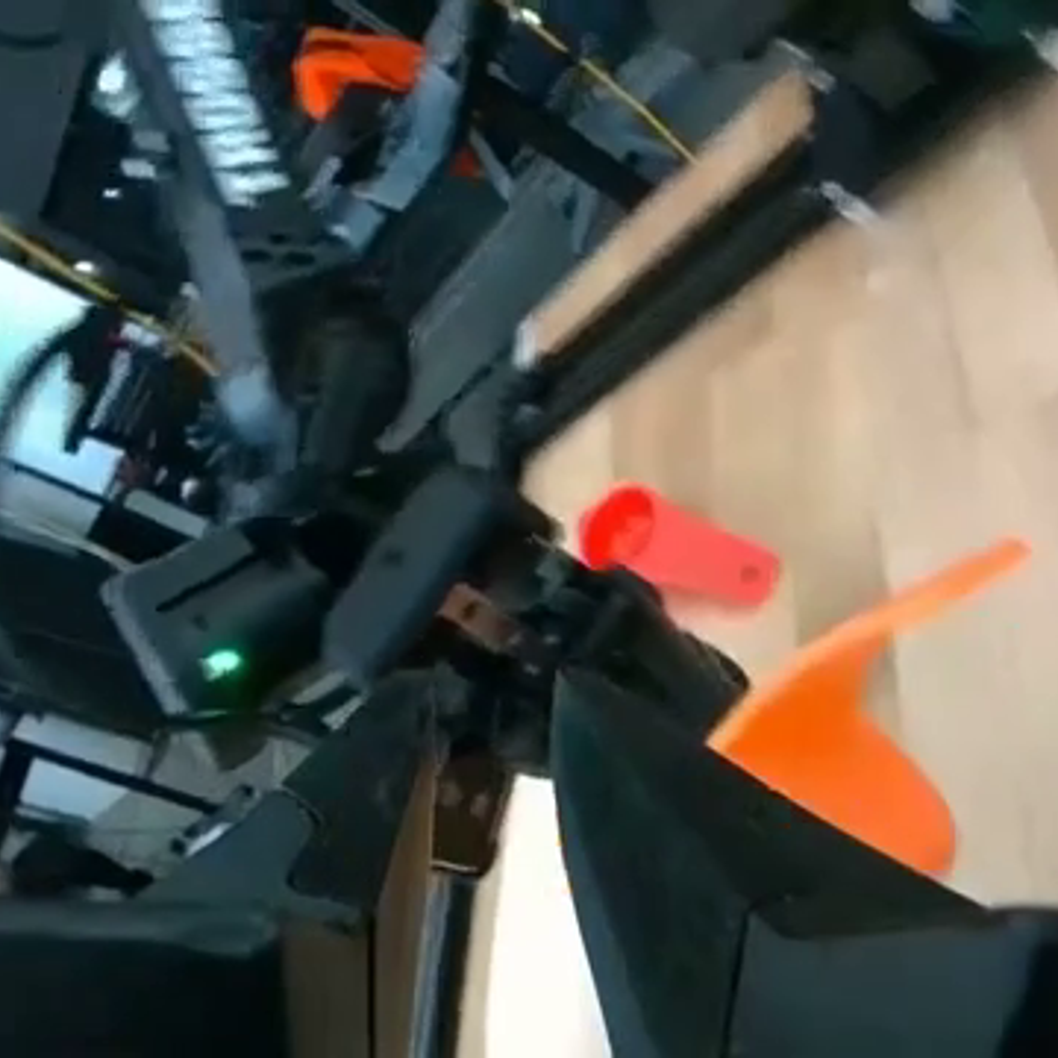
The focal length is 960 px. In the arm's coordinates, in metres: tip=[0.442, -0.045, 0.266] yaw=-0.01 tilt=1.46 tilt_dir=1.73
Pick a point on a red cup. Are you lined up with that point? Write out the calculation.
Red cup: at (642, 533)
Spot straight below the gripper: right of the picture
Offset right in the picture ≈ -0.097 m
Offset up in the picture ≈ 0.372 m
Picture right, in the arm's axes = (cos(yaw), sin(yaw)) = (cos(-0.01), sin(-0.01)) = (1.000, -0.010)
Picture up, in the arm's axes = (-sin(yaw), cos(yaw)) = (0.010, 1.000)
Move = offset right × picture right + offset up × picture up = -0.097 × (1.000, -0.010) + 0.372 × (0.010, 1.000) = (-0.093, 0.373) m
Goal = tip + move = (0.442, -0.045) + (-0.093, 0.373) = (0.349, 0.328) m
Length of the move = √((-0.093)² + 0.373²) = 0.384 m
Lined up (within 0.02 m)? 0.384 ≥ 0.02, so no
